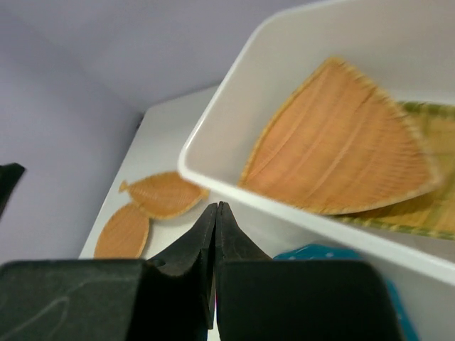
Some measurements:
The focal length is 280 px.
How much farther forward along the approach axis is the fan-shaped wicker plate at x=340, y=149 than the fingertips?
(A) 285 mm
(B) 507 mm
(C) 160 mm

(C)

By how much, and which way, is the fan-shaped wicker plate at x=340, y=149 off to the side of the gripper?
(A) right by 142 mm
(B) left by 142 mm

(A)

lateral offset of the green-rimmed wicker plate at x=427, y=214 from the gripper fingers?
(A) right by 206 mm
(B) left by 206 mm

(A)

Is the white plastic bin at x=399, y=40 right of the gripper or left of it?
(A) right
(B) left

(A)

What is the remaining forward travel for the fingers to reach the green-rimmed wicker plate at x=427, y=214?
(A) 339 mm
(B) 195 mm
(C) 113 mm
(D) 65 mm

(D)

Estimate the distance between the camera and the white plastic bin.
(A) 334 mm
(B) 628 mm
(C) 177 mm
(D) 94 mm

(A)

